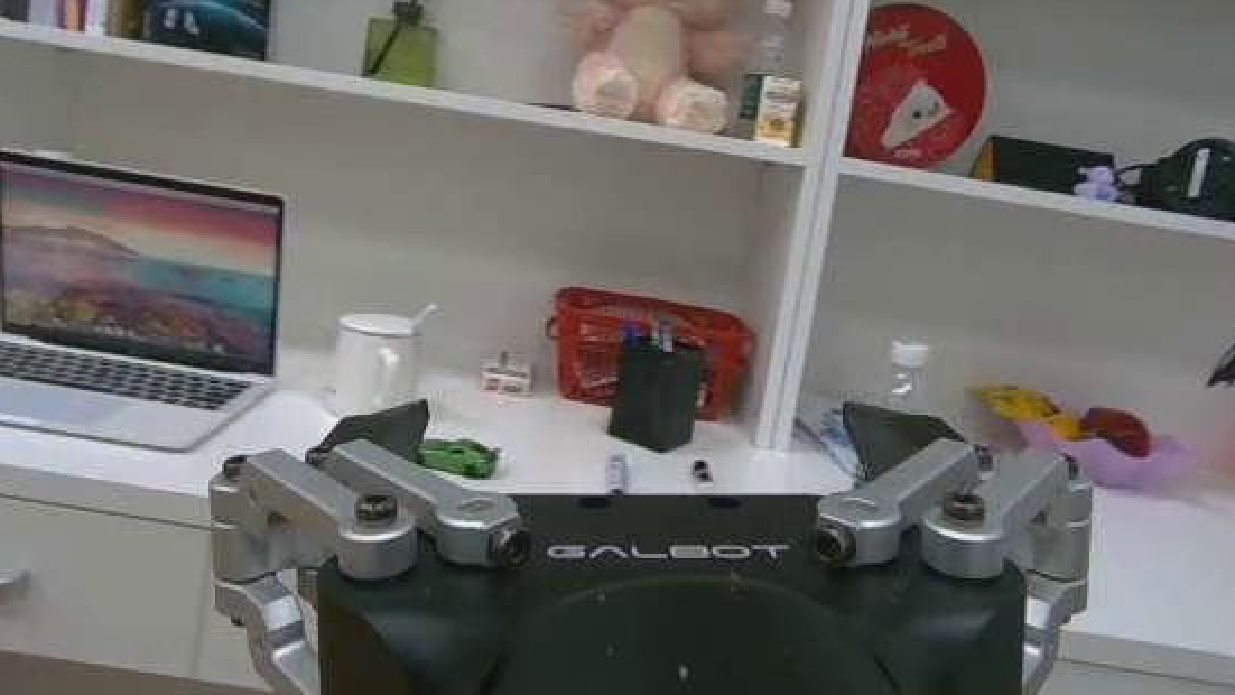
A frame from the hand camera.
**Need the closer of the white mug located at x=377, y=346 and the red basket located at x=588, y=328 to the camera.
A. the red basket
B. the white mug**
B

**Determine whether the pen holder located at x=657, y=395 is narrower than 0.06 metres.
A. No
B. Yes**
A

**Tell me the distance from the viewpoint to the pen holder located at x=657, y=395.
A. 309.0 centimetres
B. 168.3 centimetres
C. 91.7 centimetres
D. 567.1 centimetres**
C

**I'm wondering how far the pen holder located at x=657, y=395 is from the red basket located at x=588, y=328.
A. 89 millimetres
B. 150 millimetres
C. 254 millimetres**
B

